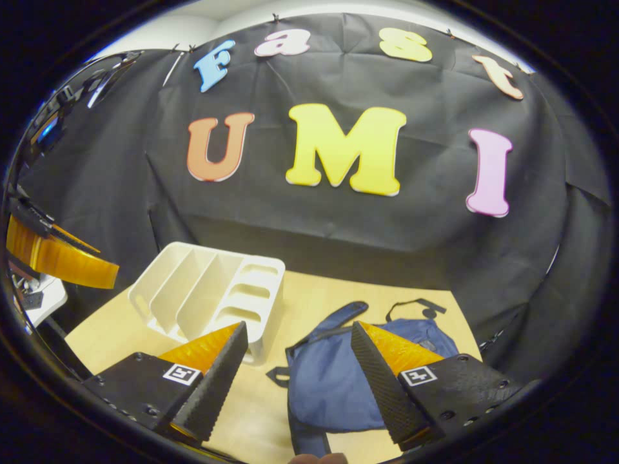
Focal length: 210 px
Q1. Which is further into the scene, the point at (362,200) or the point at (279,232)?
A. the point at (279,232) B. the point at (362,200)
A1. A

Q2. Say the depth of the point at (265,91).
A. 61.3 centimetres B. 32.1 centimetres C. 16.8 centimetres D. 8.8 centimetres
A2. A

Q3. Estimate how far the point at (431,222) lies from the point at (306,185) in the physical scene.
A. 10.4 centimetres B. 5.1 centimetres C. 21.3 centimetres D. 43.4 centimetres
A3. D

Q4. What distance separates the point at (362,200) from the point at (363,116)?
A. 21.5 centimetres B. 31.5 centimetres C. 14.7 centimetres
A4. B

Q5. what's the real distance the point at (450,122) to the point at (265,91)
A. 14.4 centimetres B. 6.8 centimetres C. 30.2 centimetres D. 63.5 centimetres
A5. D

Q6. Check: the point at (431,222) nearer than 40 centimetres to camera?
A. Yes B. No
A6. B

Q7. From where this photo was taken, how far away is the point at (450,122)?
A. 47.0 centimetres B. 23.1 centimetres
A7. A

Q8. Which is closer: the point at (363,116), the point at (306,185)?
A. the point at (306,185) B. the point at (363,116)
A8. B

